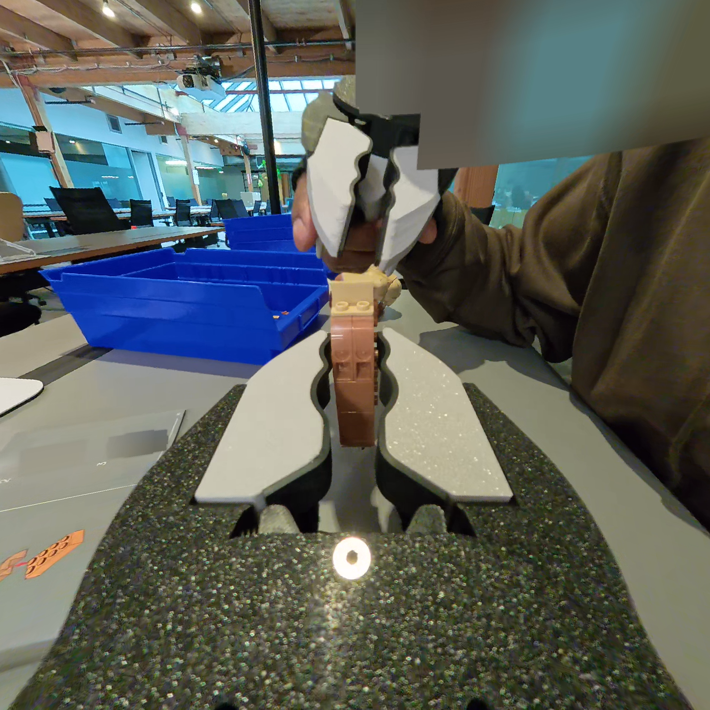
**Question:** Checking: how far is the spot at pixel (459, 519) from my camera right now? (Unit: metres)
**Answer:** Roughly 0.062m from the viewpoint.

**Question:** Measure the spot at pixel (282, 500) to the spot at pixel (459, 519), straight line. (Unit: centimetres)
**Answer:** Straight line: 3.8cm.

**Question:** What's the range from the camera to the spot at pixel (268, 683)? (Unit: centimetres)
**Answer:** Its depth is about 3.8cm.

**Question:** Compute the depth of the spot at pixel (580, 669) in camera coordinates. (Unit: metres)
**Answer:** 0.039m from the camera.

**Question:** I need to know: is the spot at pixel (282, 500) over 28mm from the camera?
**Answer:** Yes

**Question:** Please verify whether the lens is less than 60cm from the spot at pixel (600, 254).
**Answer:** Yes

